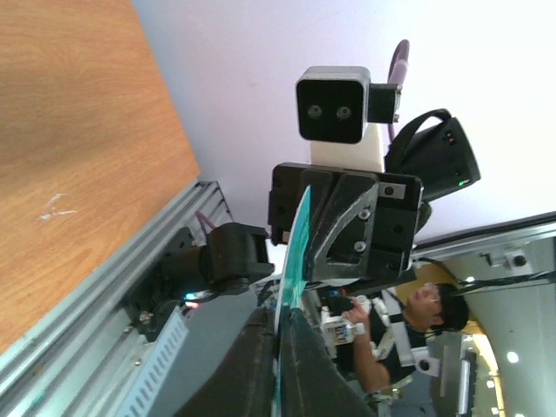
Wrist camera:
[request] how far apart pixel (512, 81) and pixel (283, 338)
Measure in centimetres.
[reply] 72.5 centimeters.
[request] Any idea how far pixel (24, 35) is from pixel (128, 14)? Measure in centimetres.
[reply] 26.4 centimeters.
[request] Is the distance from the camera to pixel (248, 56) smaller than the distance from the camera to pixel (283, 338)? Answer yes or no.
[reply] No.
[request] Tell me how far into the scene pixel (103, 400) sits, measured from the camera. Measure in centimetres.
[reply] 33.0 centimeters.
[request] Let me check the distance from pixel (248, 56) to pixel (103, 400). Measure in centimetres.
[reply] 58.5 centimeters.
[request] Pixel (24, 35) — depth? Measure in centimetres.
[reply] 35.4 centimeters.
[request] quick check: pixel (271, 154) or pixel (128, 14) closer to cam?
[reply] Pixel (128, 14).
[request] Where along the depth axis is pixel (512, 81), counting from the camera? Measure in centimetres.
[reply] 60.5 centimeters.
